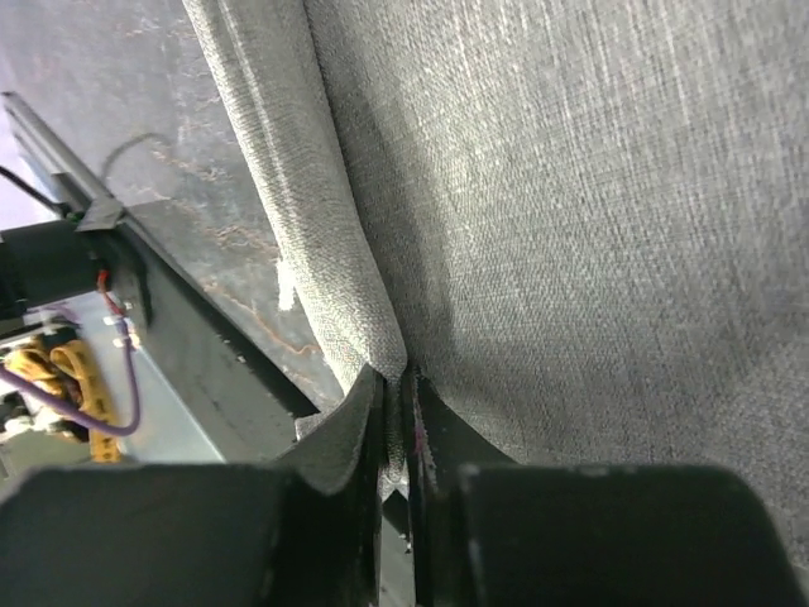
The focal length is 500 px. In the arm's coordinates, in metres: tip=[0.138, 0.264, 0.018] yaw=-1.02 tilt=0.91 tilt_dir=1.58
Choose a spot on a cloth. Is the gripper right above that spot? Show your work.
Cloth: pixel (577, 173)
Where the gripper would land: (404, 369)
Error right in the image: about 0.045 m
Error up in the image: about 0.064 m
Image right, in the arm's axes = (cos(yaw), sin(yaw)) = (cos(-1.02), sin(-1.02)) = (0.523, -0.852)
Image up, in the arm's axes = (-sin(yaw), cos(yaw)) = (0.852, 0.523)
Move = error right * image right + error up * image up = 0.045 * (0.523, -0.852) + 0.064 * (0.852, 0.523) = (0.078, -0.005) m
New position = tip + move = (0.138, 0.264) + (0.078, -0.005) = (0.216, 0.259) m
Distance to move = sqrt(0.078^2 + (-0.005)^2) = 0.078 m
Lined up (within 0.02 m)? 0.078 >= 0.02, so no
